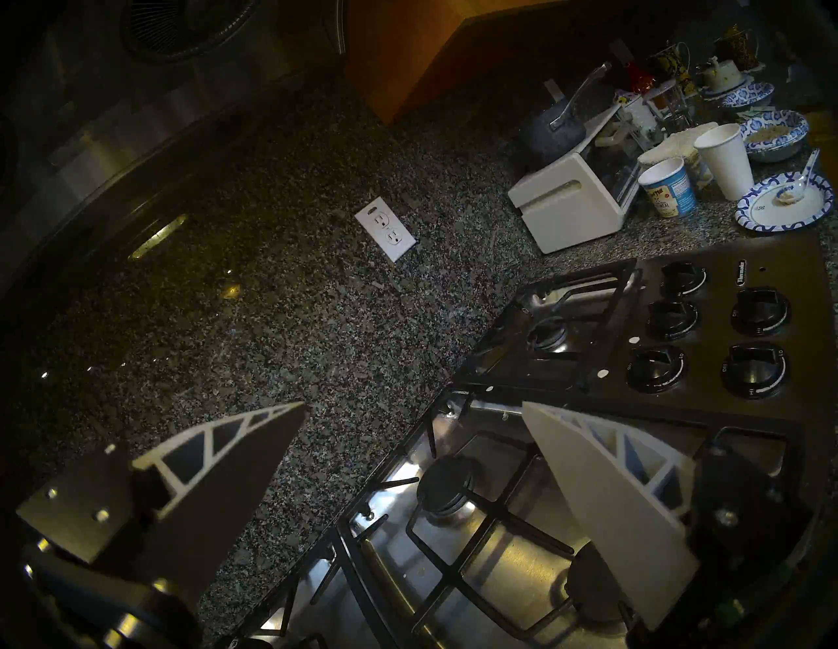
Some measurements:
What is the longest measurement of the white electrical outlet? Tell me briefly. 4.4 inches end to end.
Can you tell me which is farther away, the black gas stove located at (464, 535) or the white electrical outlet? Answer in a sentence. The white electrical outlet is more distant.
